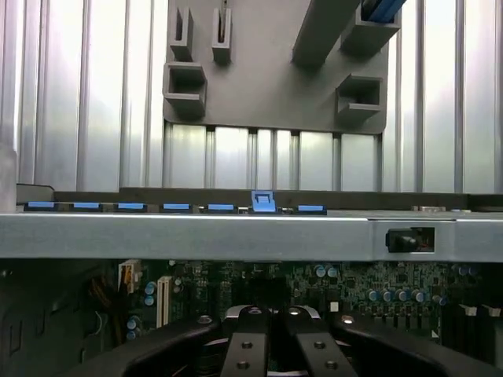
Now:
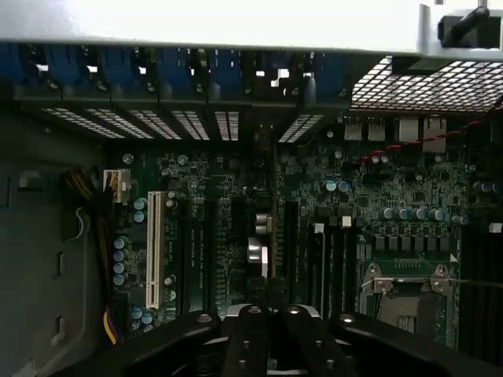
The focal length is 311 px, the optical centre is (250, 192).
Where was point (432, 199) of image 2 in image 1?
[414, 280]
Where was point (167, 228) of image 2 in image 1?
[174, 309]
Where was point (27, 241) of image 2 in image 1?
[57, 354]
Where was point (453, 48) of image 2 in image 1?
[397, 252]
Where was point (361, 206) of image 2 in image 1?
[349, 288]
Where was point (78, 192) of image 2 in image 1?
[98, 301]
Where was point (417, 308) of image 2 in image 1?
out of view
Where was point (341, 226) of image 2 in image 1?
[330, 310]
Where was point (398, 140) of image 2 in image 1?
hidden
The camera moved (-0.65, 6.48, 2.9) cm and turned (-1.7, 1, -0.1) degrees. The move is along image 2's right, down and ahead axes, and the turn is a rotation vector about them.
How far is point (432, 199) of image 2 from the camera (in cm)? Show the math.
In image 1: (414, 280)
Lens distortion: small
Corrected for the turn = (414, 280) rotated by (1.7, -1, 0.1) degrees = (406, 270)
Parallax in y = 270 − 199 = 71 px
Pixels from centre = 270 − 192 = 78 px
Depth = (focal length × move down − pixels from centre × move ahead) / parallax = (311 × 6.48 − 78 × 2.9) / 71 = (2015.28 − 226.2) / 71 = 1789.08 / 71 = 25.2 cm
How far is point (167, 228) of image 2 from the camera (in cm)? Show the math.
In image 1: (174, 309)
Lens distortion: small
Corrected for the turn = (174, 309) rotated by (1.7, -1, 0.1) degrees = (169, 299)
Parallax in y = 299 − 228 = 71 px
Pixels from centre = 299 − 192 = 107 px
Depth = (focal length × move down − pixels from centre × move ahead) / parallax = (311 × 6.48 − 107 × 2.9) / 71 = (2015.28 − 310.3) / 71 = 1704.98 / 71 = 24.0 cm
